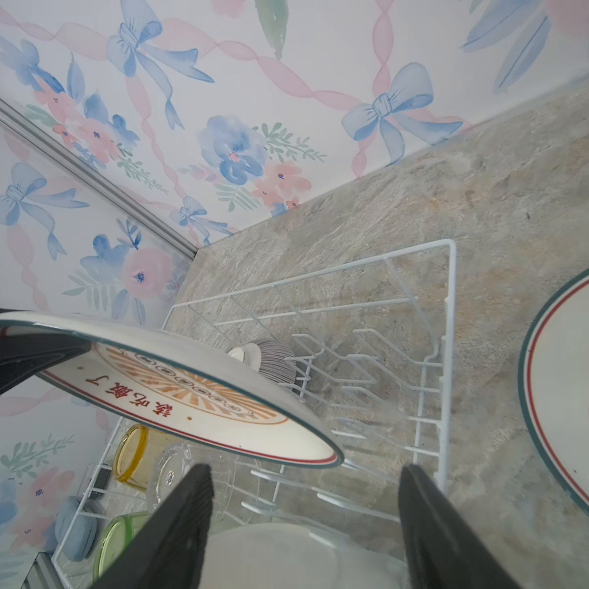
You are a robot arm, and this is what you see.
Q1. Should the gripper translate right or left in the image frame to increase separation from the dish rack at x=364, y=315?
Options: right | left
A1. left

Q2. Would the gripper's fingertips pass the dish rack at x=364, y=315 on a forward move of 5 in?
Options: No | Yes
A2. No

